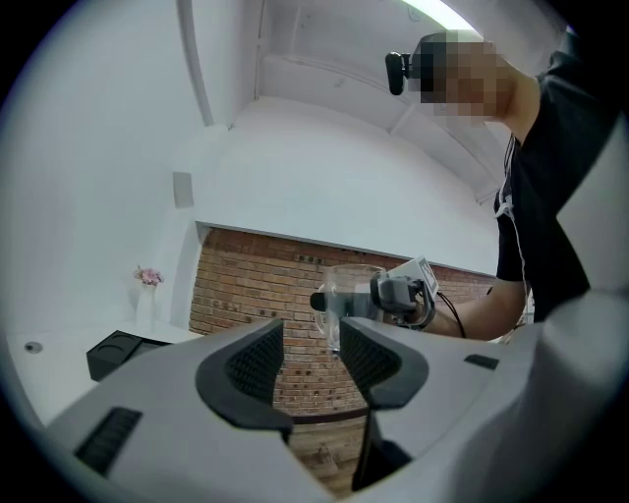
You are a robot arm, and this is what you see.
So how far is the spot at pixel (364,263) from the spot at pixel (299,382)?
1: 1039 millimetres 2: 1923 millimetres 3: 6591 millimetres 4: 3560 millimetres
1: 1039 millimetres

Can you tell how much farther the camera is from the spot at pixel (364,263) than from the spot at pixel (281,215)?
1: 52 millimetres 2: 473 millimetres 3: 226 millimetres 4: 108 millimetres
3: 226 millimetres

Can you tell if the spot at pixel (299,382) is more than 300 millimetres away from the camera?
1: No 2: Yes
2: Yes

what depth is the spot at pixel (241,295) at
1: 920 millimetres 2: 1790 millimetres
1: 920 millimetres

